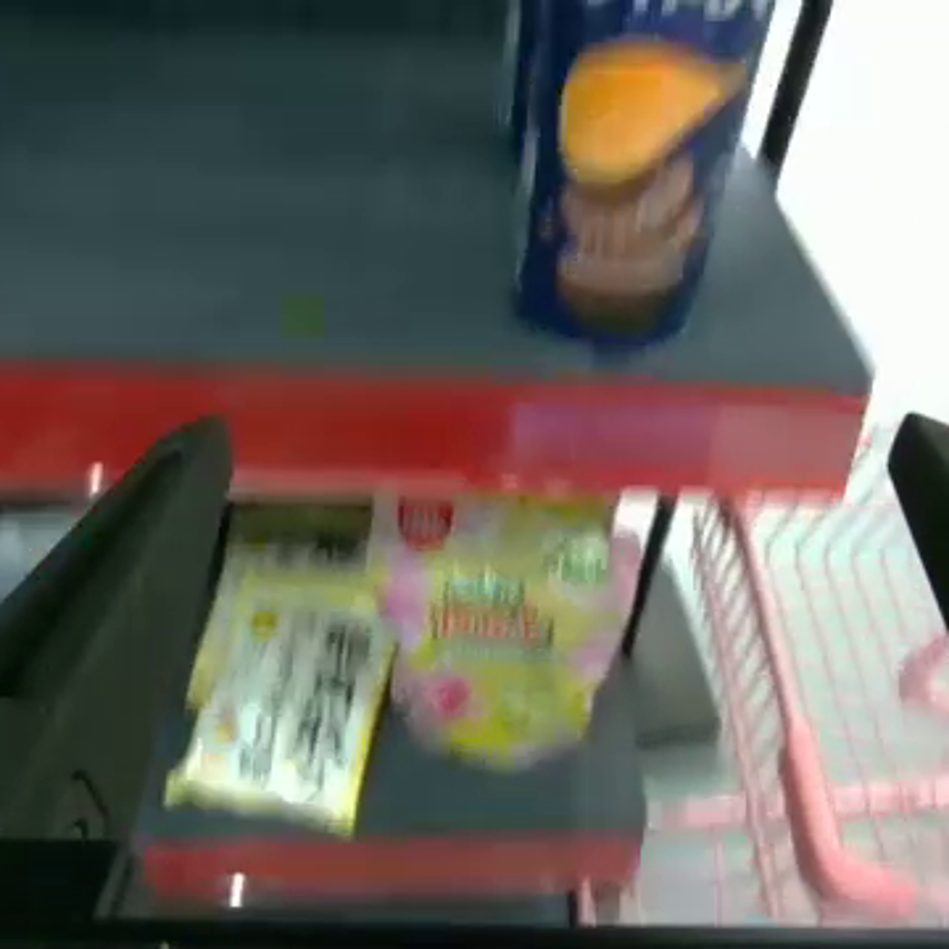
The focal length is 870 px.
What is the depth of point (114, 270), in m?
0.317
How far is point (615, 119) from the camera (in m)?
0.238
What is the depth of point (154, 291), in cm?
30.8
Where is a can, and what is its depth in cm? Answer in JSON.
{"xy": [641, 61], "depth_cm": 22.8}
